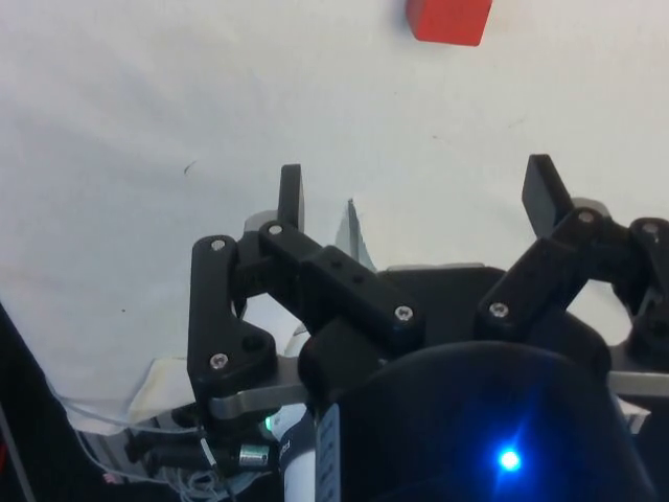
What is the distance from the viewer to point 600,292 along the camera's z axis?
0.75m

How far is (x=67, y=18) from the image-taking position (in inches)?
19.01

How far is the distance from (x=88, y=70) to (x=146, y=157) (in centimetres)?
8.9

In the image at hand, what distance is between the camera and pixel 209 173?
1.927 ft

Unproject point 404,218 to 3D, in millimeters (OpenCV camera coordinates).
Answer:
(68, -45, 642)

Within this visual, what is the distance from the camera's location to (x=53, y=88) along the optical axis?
0.52 metres

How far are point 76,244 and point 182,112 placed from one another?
0.626 feet

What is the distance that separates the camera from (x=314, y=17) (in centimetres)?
49.6

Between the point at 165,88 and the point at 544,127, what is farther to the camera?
the point at 544,127

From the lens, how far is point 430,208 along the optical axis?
0.64 m

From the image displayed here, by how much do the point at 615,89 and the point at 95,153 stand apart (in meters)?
0.46

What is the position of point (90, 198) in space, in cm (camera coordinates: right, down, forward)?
(-23.0, -6.0, 59.8)

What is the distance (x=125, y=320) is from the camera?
718 millimetres

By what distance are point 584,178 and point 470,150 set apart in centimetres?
12.5

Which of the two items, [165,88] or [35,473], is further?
[35,473]

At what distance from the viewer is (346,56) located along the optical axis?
1.705ft

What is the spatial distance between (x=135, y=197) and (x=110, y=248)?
0.242ft

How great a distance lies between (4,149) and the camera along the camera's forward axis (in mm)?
556

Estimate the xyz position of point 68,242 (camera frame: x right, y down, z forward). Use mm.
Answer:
(-265, -20, 633)

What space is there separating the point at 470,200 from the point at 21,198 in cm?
42.7

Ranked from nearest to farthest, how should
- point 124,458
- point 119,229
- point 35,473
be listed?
point 119,229, point 124,458, point 35,473

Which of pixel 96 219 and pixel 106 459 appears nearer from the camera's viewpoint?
pixel 96 219

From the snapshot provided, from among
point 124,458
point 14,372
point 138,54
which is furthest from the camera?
point 124,458
